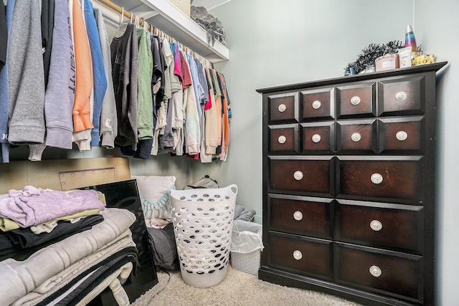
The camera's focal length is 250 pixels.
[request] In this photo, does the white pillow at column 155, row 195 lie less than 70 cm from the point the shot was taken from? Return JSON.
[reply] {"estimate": false}
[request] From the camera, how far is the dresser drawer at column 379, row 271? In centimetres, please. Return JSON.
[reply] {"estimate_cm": 133.4}
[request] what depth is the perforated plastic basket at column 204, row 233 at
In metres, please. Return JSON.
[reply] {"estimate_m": 1.487}
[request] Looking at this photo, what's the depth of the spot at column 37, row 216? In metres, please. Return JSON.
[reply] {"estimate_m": 0.824}
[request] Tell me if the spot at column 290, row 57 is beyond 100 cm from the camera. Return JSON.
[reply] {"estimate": true}
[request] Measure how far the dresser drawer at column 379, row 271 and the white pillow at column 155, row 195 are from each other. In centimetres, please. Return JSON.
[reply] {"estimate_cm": 143.2}
